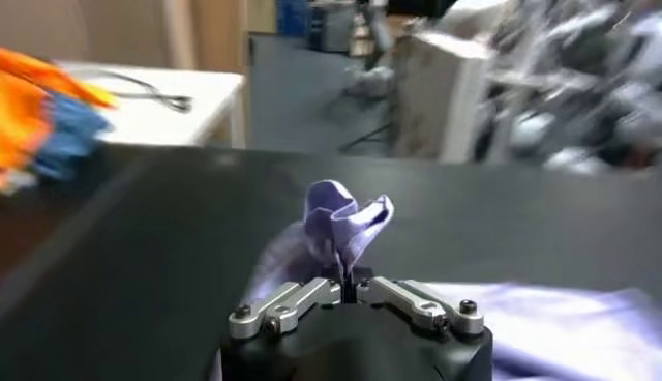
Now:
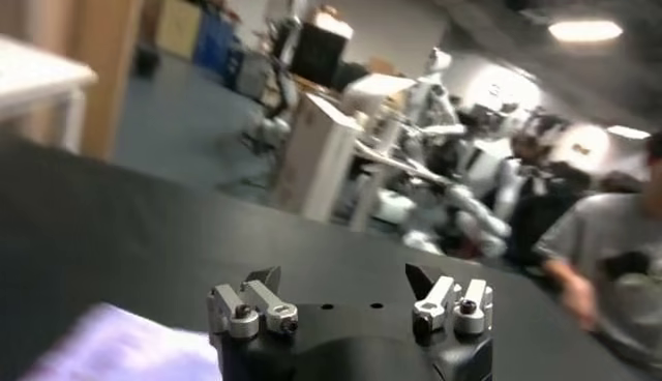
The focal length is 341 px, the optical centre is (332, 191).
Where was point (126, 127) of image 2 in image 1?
[249, 114]
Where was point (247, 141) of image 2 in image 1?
[351, 98]
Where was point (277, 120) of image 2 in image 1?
[377, 69]
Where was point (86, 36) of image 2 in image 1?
[207, 43]
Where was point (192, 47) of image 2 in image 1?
[274, 19]
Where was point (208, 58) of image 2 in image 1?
[289, 25]
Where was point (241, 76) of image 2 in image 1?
[327, 34]
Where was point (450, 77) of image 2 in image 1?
out of view
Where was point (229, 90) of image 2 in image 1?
[317, 52]
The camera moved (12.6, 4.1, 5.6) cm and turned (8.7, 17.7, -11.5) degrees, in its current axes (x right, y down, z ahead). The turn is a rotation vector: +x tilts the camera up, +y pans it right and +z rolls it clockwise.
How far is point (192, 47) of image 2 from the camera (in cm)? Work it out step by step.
Same point in image 1: (274, 19)
Lens distortion: small
Corrected for the turn = (274, 19) rotated by (-8.7, -17.7, 11.5) degrees = (198, 49)
Shift in x = 198 - 192 = 6 px, too small to triangulate
Estimated depth ~ 693.4 cm
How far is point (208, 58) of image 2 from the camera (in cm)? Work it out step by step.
Same point in image 1: (289, 25)
Lens distortion: small
Corrected for the turn = (289, 25) rotated by (-8.7, -17.7, 11.5) degrees = (212, 60)
Shift in x = 212 - 208 = 4 px, too small to triangulate
Estimated depth ~ 704.2 cm
